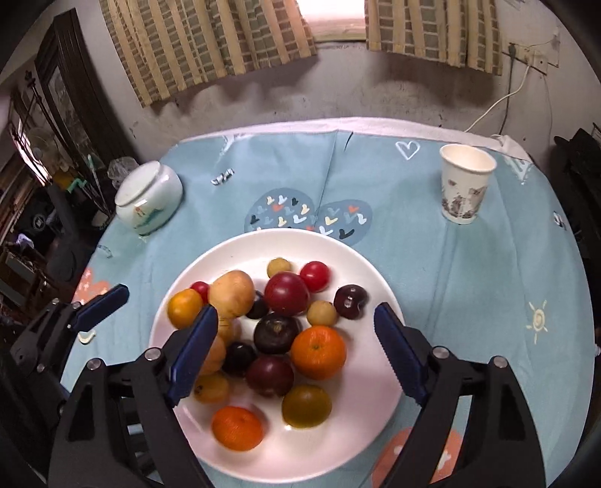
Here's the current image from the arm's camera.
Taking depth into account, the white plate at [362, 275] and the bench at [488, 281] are 6.0 in apart.
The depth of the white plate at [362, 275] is 8.2 in.
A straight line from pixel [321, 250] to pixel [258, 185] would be 6.9 in long.
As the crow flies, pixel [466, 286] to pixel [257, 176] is 13.2 in.
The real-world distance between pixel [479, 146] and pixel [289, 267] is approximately 15.7 in.
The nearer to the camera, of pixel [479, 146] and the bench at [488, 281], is the bench at [488, 281].
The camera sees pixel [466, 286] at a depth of 7.6 in.
